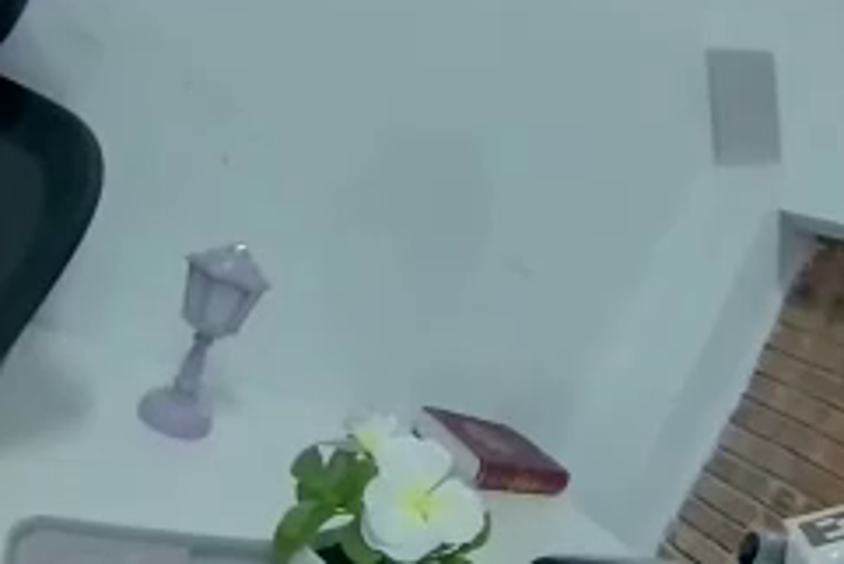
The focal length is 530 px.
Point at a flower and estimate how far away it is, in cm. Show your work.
Position in the image: (422, 513)
Opposite edges: (423, 443), (423, 558)
Apparent size = 558 - 443 = 115 px
Real size ≈ 5.7 cm
Depth = focal length × real size / apparent size = 530 × 5.7 / 115 = 26.3 cm
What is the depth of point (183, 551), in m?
0.298
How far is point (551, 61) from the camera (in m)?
0.714
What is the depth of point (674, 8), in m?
0.782
